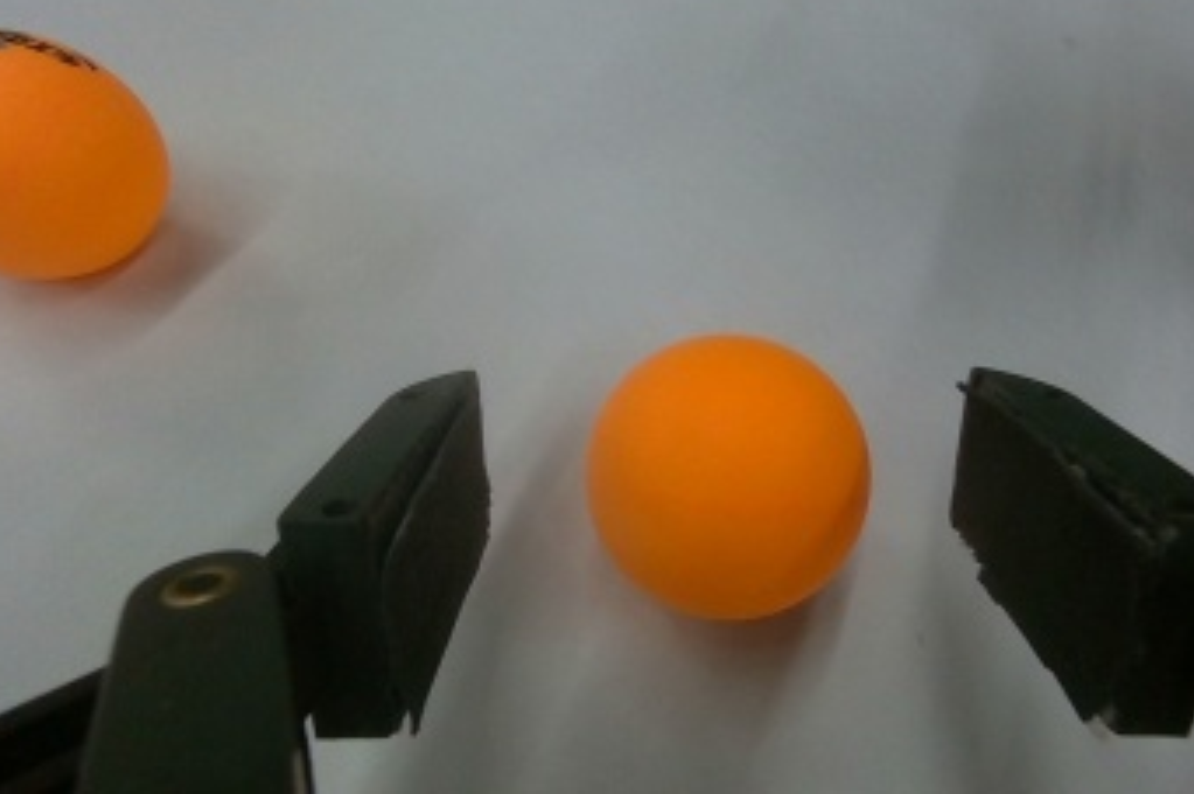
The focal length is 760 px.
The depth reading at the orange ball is 4 in.
